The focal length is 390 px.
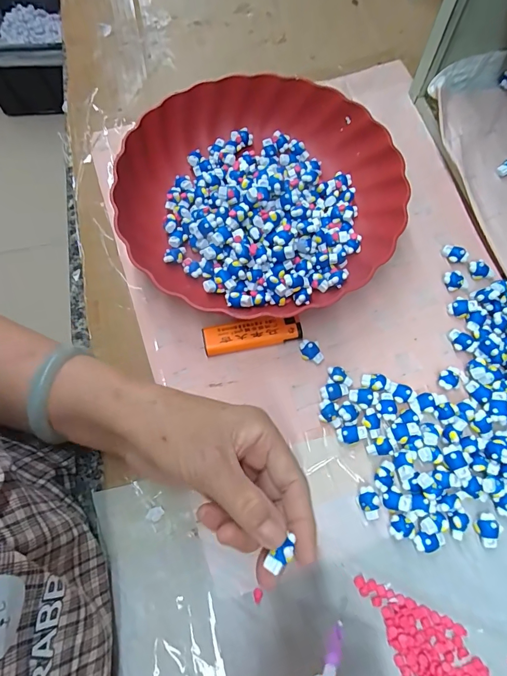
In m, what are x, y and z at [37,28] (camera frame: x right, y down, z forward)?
(-0.911, -1.308, 1.639)

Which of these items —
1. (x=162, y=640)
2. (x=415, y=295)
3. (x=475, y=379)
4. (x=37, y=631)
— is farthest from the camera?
(x=415, y=295)

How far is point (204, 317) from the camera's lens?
1.097 ft

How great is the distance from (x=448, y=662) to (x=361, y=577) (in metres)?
0.068

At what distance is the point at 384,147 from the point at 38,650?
420mm

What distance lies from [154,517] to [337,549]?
0.431 ft

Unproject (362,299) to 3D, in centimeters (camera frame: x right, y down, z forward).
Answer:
(9.6, -3.4, 34.1)

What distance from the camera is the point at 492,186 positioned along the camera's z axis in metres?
0.364

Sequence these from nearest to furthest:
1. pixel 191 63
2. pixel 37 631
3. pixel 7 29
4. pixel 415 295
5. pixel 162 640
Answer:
1. pixel 37 631
2. pixel 162 640
3. pixel 415 295
4. pixel 191 63
5. pixel 7 29

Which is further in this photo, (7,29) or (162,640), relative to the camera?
(7,29)

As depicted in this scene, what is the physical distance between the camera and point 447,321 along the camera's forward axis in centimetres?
33.4

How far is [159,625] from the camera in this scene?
258 mm

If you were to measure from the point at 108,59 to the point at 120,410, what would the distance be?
0.435m

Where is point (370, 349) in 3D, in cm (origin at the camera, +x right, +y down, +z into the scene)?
(9.8, 1.0, 32.5)

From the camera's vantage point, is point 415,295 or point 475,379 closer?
point 475,379

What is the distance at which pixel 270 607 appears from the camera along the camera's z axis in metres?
0.260

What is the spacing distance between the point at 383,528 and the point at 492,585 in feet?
0.256

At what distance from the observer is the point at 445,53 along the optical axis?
0.375m

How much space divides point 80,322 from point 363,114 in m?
0.318

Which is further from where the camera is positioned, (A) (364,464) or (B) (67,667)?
(A) (364,464)

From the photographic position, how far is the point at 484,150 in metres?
0.376

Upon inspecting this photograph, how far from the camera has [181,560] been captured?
10.74 inches

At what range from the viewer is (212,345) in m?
0.315
